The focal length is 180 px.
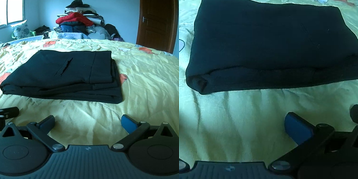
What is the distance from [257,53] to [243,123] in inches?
2.87

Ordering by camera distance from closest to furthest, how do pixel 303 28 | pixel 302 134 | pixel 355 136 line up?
pixel 355 136 < pixel 302 134 < pixel 303 28

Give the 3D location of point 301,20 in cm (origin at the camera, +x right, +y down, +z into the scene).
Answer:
(5.6, -10.7, 26.4)

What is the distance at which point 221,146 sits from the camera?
12.8cm

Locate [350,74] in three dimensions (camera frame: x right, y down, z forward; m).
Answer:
(0.109, -0.017, 0.216)

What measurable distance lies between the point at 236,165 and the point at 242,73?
4.29 inches

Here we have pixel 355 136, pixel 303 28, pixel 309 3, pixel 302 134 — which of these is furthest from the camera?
pixel 309 3

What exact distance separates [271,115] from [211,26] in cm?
13.5

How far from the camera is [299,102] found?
0.582 feet

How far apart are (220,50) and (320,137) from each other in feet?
0.413

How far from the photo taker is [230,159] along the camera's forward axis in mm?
122

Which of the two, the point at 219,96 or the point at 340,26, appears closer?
the point at 219,96

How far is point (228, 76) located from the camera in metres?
0.158

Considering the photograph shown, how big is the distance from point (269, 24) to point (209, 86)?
0.443ft

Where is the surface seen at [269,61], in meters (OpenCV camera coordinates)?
(0.001, -0.027, 0.172)

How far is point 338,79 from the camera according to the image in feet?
0.689

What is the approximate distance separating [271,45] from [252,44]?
0.022m

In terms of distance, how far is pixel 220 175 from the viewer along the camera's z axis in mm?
56

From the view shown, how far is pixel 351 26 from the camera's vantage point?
364 millimetres

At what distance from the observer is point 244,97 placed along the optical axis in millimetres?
169

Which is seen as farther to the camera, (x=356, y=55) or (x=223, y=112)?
(x=356, y=55)

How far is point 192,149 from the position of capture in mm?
121

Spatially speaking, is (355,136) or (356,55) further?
(356,55)
